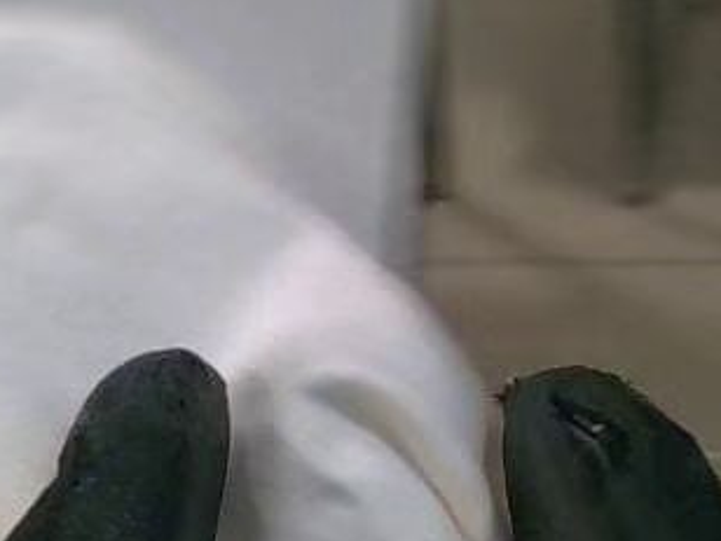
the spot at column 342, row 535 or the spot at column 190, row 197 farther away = the spot at column 190, row 197
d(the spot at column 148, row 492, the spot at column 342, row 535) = 2.8 cm
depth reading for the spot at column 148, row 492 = 7.0 cm
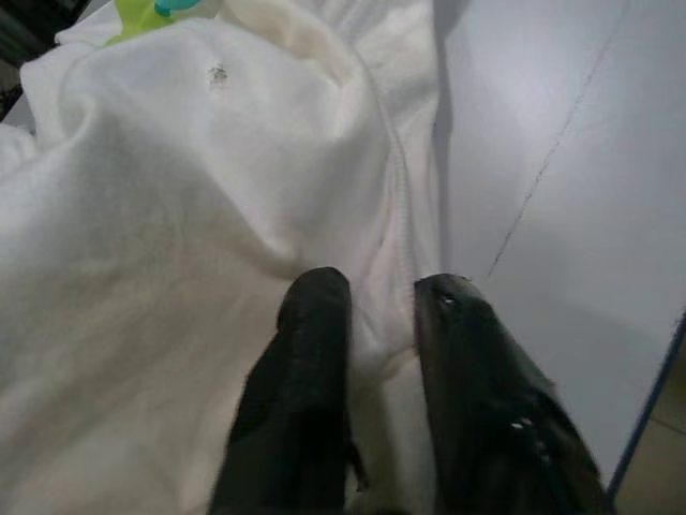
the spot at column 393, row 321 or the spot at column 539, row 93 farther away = the spot at column 539, row 93
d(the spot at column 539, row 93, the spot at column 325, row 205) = 7.7 cm
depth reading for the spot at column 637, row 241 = 9.9 cm
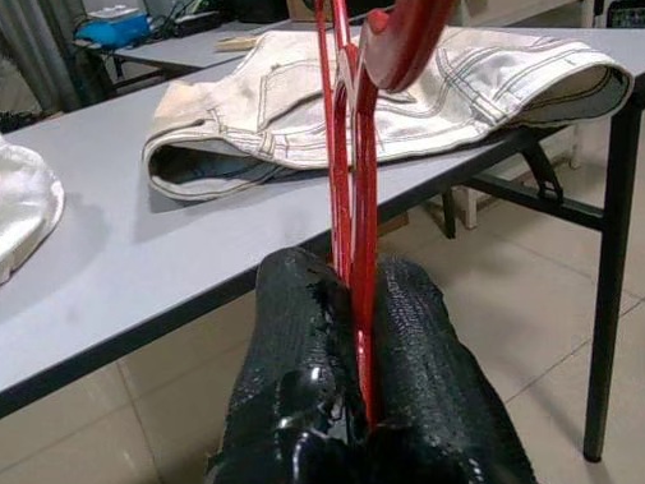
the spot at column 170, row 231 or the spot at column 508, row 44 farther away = the spot at column 508, row 44
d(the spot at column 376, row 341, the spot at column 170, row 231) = 33.5 cm
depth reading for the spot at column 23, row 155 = 40.8 cm
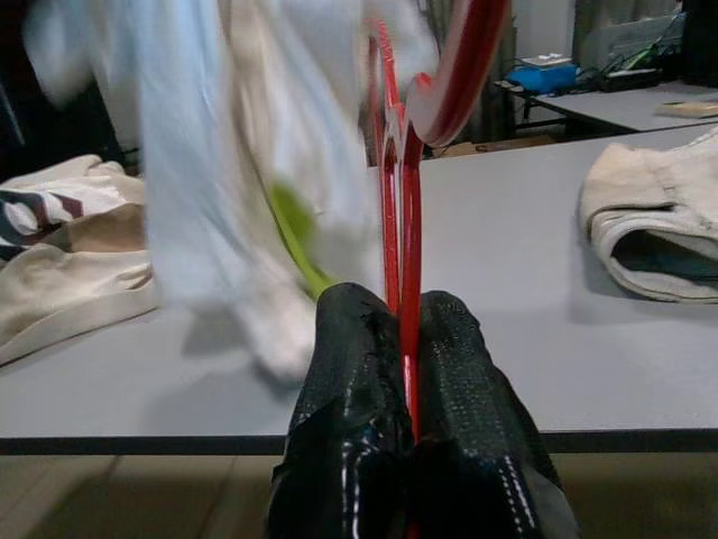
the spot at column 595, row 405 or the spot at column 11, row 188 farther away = the spot at column 11, row 188
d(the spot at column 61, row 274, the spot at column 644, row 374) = 49.7 cm
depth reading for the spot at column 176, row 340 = 37.1 cm
